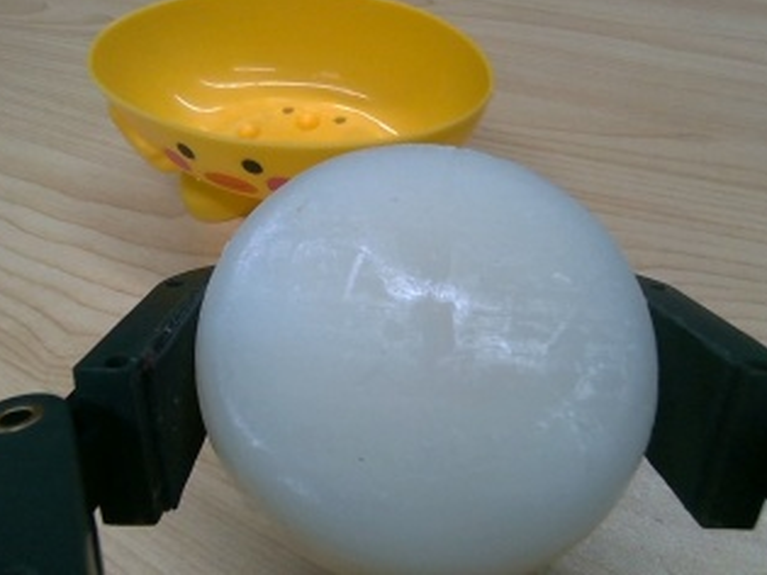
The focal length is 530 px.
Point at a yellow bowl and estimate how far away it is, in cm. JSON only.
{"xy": [259, 81], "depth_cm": 19.1}
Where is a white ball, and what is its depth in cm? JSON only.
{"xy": [427, 344], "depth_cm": 6.6}
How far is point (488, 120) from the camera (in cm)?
21.4
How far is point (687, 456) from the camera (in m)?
0.075
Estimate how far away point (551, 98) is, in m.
0.219
